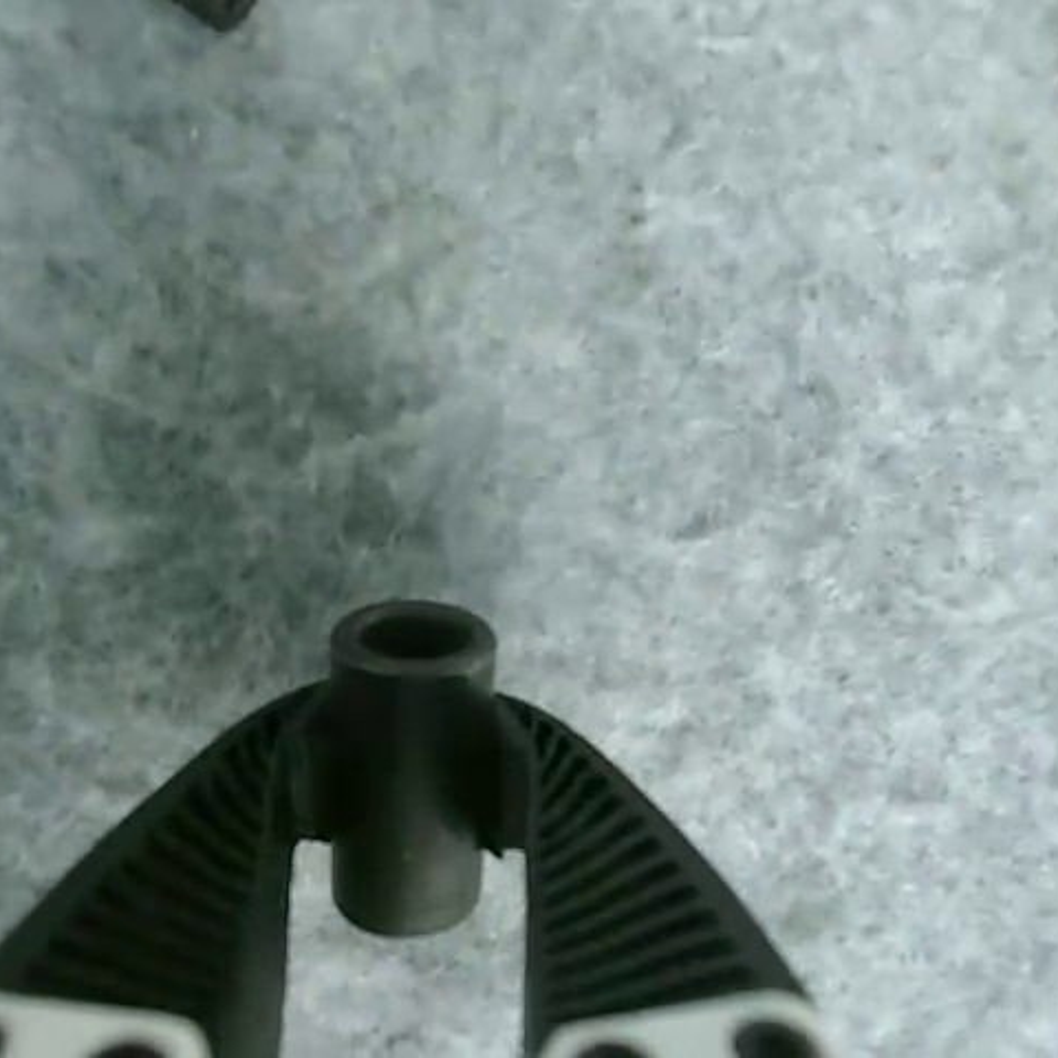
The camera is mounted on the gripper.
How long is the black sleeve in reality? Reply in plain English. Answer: About 0.038 m, I think.
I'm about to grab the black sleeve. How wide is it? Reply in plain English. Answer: roughly 0.025 m
